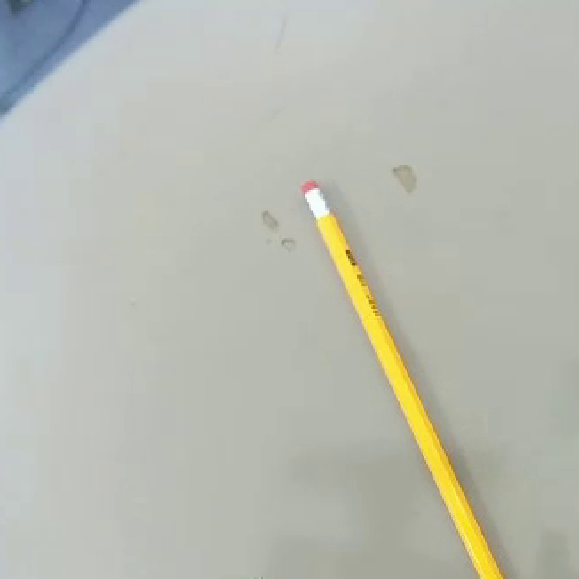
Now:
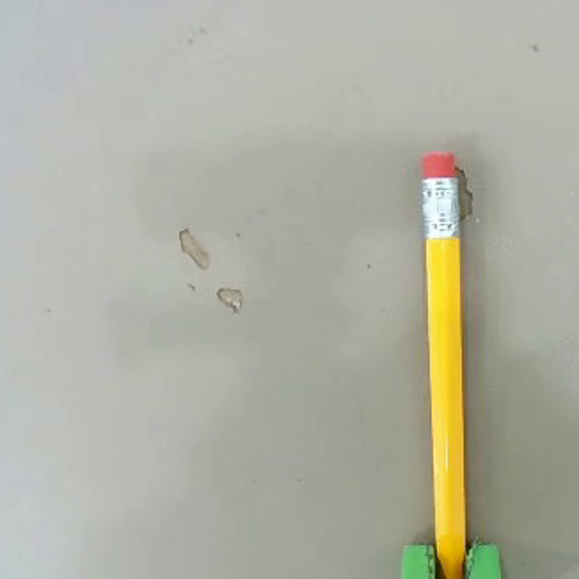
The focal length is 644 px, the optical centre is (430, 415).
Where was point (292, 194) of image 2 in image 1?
[323, 188]
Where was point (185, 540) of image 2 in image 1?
[248, 402]
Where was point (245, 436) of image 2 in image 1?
[292, 323]
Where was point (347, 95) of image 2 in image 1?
[350, 138]
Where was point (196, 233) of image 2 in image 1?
[271, 212]
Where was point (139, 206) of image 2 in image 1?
[240, 202]
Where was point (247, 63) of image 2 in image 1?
[300, 127]
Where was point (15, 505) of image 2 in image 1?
[133, 395]
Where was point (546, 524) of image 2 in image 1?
[480, 366]
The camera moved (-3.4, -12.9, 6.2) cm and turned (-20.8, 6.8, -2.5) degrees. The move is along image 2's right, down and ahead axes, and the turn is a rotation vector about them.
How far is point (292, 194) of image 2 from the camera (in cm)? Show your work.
Same point in image 1: (323, 188)
Lens distortion: too large to triangulate
Estimated depth ≈ 13.1 cm
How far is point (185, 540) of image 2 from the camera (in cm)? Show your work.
Same point in image 1: (248, 402)
Lens distortion: too large to triangulate
Estimated depth ≈ 16.0 cm
